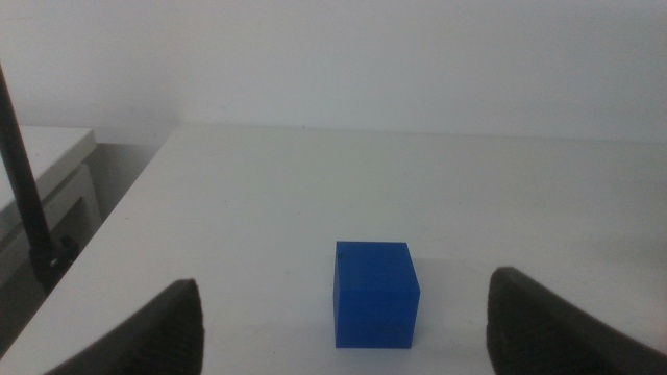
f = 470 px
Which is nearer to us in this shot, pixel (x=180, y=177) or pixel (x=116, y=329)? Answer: pixel (x=116, y=329)
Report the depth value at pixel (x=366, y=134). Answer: about 63.6 cm
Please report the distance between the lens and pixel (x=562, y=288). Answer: about 37.4 cm
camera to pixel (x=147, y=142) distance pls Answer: about 66.4 cm
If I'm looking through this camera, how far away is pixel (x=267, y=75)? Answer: about 61.0 cm
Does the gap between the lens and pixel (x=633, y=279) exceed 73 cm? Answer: no
